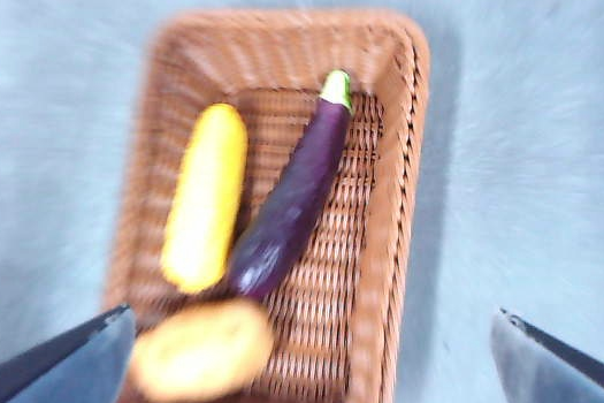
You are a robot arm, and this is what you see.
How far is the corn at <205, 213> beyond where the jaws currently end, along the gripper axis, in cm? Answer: 21 centimeters.
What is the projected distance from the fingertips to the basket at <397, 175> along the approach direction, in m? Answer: 0.18 meters.
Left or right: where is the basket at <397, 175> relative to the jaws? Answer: Right.
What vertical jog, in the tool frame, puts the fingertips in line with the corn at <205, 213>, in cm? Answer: Down: 5 centimeters.
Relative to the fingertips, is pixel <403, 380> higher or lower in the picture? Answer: Lower.
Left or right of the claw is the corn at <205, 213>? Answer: Left.
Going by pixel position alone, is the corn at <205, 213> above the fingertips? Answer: Yes.
